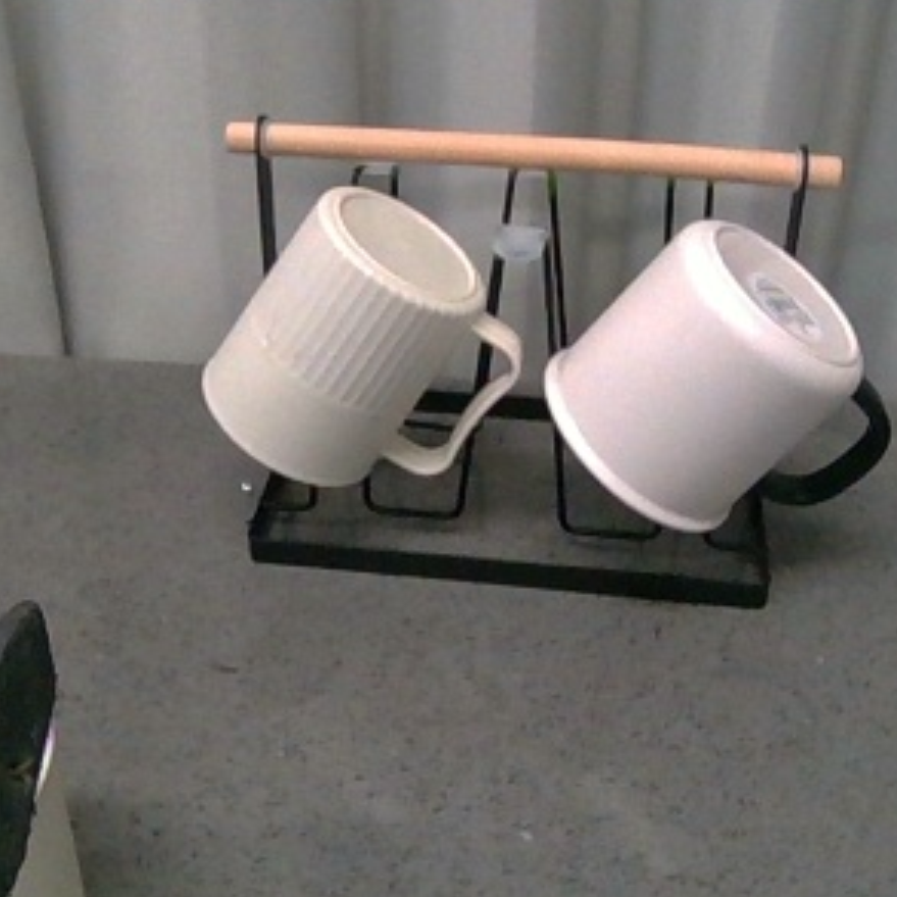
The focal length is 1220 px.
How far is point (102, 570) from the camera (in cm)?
53.5
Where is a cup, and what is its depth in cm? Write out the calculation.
Location: (371, 298)
Endpoints: (288, 477), (451, 240)
Apparent size = √((451 − 288)² + (477 − 240)²) = 288 px
Actual size ≈ 11.5 cm
Distance = focal length × actual size / apparent size = 1220 × 11.5 / 288 = 48.7 cm
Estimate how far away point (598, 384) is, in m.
0.46
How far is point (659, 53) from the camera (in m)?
0.62
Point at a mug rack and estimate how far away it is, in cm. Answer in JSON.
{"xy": [512, 515], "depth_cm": 56.6}
